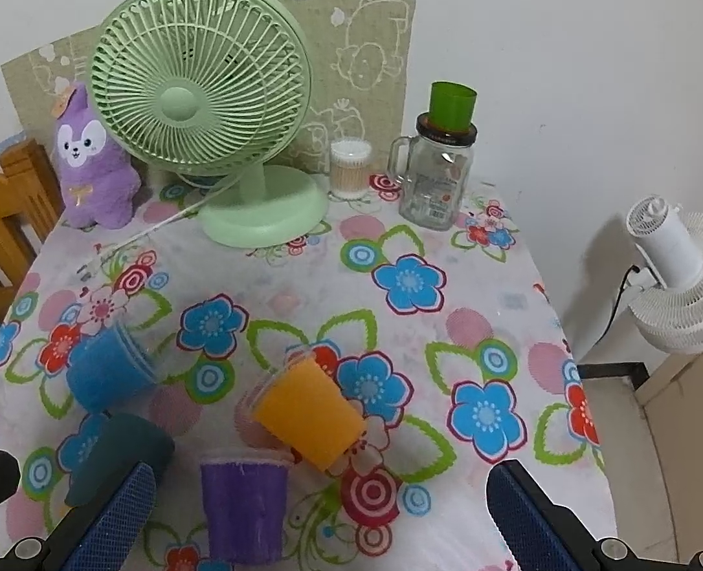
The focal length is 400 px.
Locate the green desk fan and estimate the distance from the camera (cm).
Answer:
[208,100], 30.1 cm

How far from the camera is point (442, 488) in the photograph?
29.7 cm

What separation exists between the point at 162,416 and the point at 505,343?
356mm

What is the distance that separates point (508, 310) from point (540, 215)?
356 millimetres

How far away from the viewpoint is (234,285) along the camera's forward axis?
440 mm

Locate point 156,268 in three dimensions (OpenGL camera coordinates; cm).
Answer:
(-24.1, 2.7, -45.7)

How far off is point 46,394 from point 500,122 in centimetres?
71.0

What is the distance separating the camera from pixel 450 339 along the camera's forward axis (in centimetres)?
40.4

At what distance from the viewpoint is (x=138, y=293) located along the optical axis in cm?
42.7

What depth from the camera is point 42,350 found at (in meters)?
0.36

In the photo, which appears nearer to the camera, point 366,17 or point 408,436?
point 408,436

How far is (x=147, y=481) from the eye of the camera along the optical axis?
0.09m

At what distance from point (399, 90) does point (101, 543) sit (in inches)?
22.97

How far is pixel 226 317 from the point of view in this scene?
40.8cm

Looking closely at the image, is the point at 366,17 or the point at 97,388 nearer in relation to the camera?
the point at 97,388

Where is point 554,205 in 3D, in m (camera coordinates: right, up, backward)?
(0.382, 0.163, -0.677)

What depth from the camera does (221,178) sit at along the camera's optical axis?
22.72 inches

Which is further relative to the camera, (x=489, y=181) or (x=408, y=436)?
(x=489, y=181)
